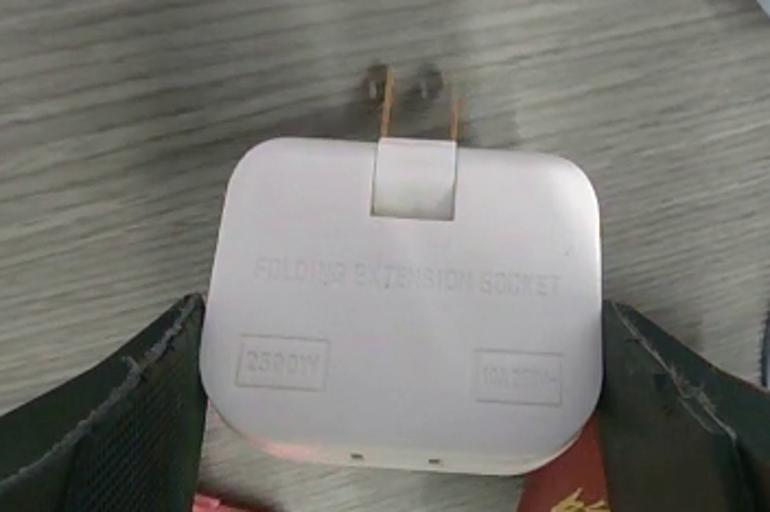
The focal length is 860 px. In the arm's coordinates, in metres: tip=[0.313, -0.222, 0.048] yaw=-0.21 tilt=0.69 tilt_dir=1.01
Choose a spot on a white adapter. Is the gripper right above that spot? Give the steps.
White adapter: at (407, 305)
Where the gripper would land: (411, 322)
Error right in the image ~ -0.004 m
Error up in the image ~ 0.007 m
Image right, in the arm's axes = (cos(yaw), sin(yaw)) = (cos(-0.21), sin(-0.21)) = (0.978, -0.208)
Image up, in the arm's axes = (-sin(yaw), cos(yaw)) = (0.208, 0.978)
Move = error right * image right + error up * image up = -0.004 * (0.978, -0.208) + 0.007 * (0.208, 0.978) = (-0.002, 0.008) m
Target = tip + move = (0.313, -0.222) + (-0.002, 0.008) = (0.311, -0.214) m
Distance to move = sqrt((-0.002)**2 + 0.008**2) = 0.008 m
Lined up (within 0.02 m)? 0.008 < 0.02, so yes
